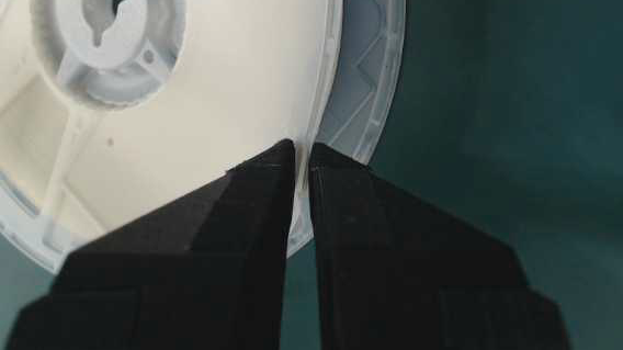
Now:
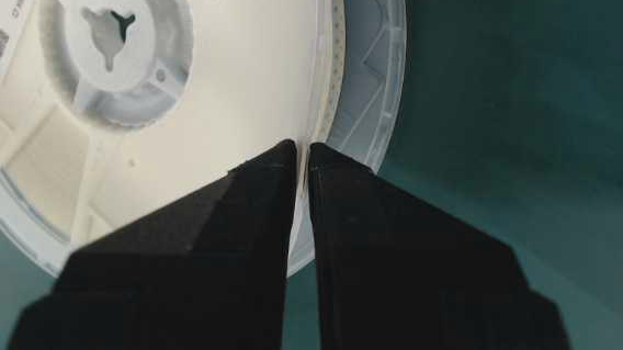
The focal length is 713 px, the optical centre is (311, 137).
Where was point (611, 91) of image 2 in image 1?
out of view
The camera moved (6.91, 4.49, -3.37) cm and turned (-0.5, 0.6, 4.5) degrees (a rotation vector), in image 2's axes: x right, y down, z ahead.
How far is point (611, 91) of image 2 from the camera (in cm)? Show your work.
Match in image 1: out of view, so can't triangulate
Depth by eye: about 15.7 cm
